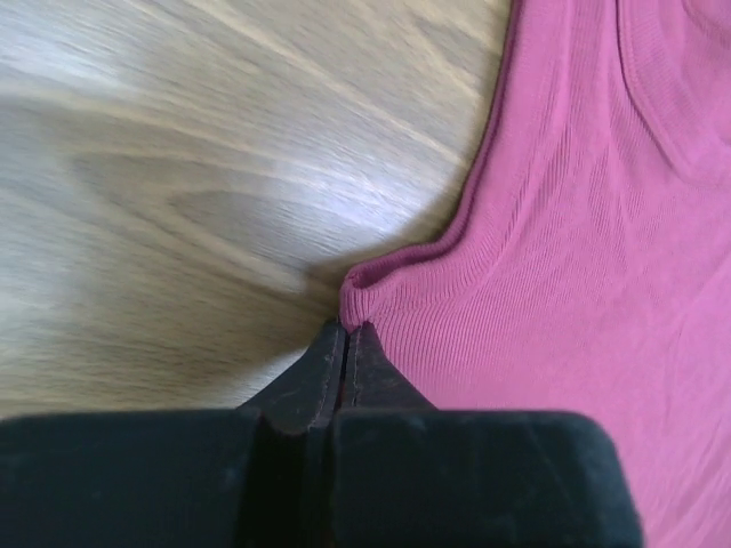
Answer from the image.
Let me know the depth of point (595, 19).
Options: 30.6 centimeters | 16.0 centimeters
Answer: 16.0 centimeters
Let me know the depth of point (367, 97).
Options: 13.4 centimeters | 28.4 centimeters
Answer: 13.4 centimeters
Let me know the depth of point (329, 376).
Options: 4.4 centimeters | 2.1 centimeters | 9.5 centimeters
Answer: 9.5 centimeters
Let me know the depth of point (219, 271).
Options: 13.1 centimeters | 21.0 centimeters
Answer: 13.1 centimeters
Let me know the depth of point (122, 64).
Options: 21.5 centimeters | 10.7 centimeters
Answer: 10.7 centimeters
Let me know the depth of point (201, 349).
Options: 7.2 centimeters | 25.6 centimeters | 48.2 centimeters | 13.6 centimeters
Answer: 13.6 centimeters
